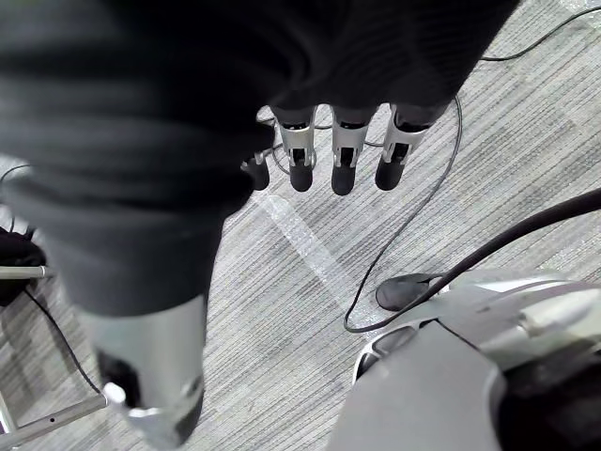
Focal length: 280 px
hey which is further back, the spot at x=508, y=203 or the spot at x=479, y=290 My answer is the spot at x=508, y=203.
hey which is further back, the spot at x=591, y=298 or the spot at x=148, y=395 My answer is the spot at x=591, y=298.
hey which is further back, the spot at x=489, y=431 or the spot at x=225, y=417 My answer is the spot at x=225, y=417.
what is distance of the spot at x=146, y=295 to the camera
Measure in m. Its depth is about 0.058 m.
